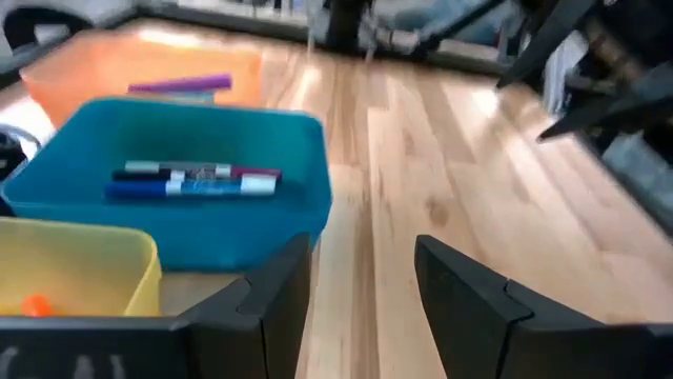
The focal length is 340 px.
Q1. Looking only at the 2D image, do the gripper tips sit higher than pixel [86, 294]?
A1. Yes.

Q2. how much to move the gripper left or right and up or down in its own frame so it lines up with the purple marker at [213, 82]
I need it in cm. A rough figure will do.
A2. Move 15 cm to the left and 4 cm up.

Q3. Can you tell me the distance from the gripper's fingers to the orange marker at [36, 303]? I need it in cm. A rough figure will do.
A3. The gap is 21 cm.

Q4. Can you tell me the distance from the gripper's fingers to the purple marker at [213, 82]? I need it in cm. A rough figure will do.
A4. The gap is 35 cm.

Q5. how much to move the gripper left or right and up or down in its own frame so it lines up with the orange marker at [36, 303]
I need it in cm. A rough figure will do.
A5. To line the gripper up with the orange marker at [36, 303] in its own frame, it should move 19 cm to the left and 7 cm down.

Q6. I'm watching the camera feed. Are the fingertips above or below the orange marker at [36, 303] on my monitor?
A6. In the picture, the fingertips are above the orange marker at [36, 303].

